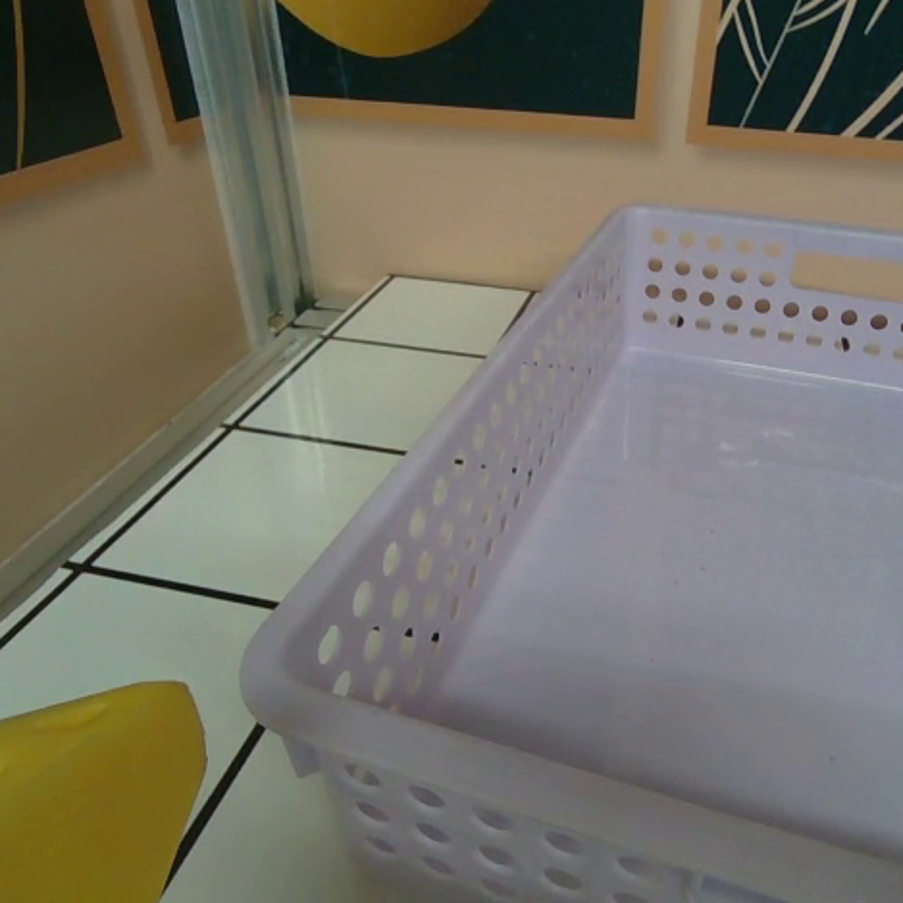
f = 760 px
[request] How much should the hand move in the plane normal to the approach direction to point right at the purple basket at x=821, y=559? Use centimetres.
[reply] 10 to the right / 10 down
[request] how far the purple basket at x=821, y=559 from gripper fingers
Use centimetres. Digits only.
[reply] 22
